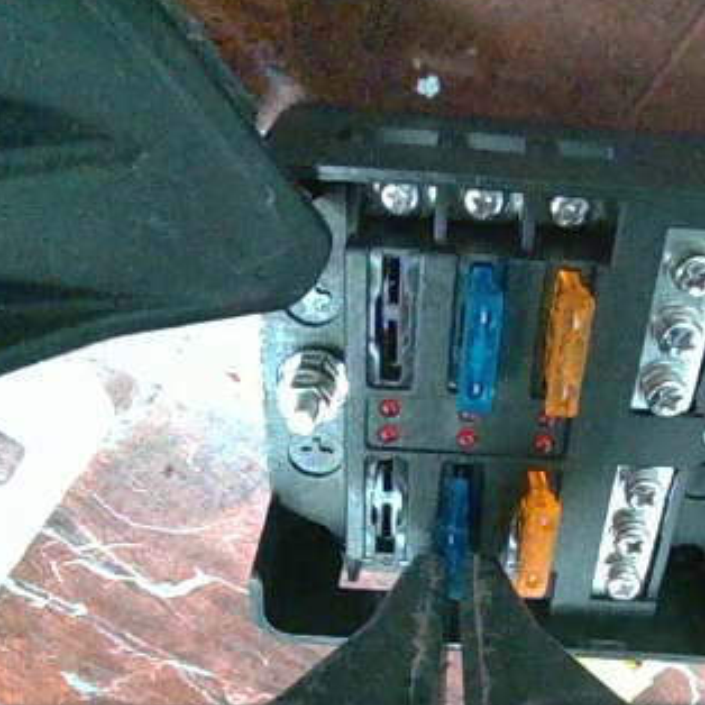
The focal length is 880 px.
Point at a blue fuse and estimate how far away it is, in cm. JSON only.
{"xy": [483, 286], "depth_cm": 12.2}
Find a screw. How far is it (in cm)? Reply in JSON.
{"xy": [663, 385], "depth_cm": 13.0}
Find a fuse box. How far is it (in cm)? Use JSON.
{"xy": [528, 364], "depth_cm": 13.1}
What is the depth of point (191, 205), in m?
0.095
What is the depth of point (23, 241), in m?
0.086
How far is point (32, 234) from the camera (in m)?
0.086
